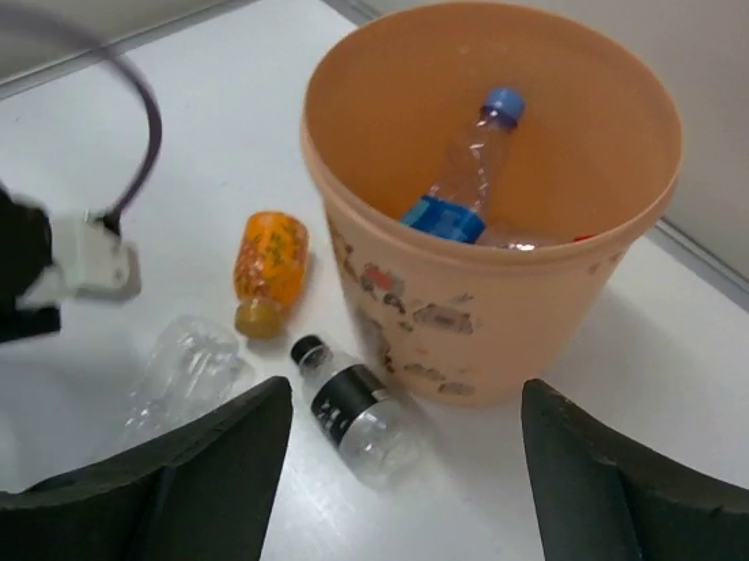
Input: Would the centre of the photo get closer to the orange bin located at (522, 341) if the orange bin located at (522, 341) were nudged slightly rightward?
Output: no
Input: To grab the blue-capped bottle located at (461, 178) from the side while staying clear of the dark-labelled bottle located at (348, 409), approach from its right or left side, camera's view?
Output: right
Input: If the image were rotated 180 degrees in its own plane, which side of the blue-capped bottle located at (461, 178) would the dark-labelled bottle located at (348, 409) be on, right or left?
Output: right
